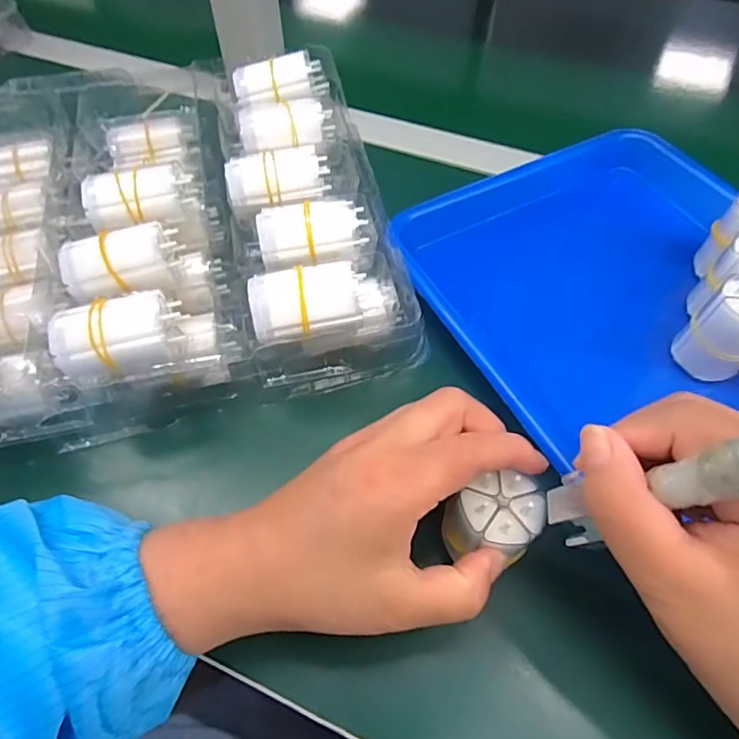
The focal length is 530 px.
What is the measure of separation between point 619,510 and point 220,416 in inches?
9.08

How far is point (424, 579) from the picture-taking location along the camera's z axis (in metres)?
0.218

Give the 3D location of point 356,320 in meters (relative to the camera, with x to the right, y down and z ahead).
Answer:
(-0.007, -0.027, 0.290)

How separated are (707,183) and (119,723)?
0.487 metres

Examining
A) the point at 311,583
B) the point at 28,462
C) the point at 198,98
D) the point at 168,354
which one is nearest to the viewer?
the point at 311,583

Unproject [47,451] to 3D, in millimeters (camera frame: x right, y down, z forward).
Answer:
(-187, 48, 307)

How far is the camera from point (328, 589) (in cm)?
21.1

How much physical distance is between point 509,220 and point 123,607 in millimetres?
358

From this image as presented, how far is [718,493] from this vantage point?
165 mm

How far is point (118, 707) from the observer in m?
0.208

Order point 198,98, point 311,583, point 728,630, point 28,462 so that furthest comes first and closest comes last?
point 198,98 → point 28,462 → point 311,583 → point 728,630

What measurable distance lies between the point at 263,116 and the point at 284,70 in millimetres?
55

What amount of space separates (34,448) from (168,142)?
0.258 meters

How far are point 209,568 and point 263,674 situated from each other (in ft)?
0.197

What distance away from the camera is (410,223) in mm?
371

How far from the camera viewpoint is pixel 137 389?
309 millimetres

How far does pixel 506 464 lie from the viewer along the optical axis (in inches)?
9.19

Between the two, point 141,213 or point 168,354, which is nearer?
point 168,354

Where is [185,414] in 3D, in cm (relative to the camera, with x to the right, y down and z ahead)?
(-11.2, 2.7, 32.3)

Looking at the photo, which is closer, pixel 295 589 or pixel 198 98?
pixel 295 589

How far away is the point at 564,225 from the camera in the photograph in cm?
43.3

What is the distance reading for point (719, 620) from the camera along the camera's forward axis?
17.2cm

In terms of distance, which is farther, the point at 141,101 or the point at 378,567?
the point at 141,101
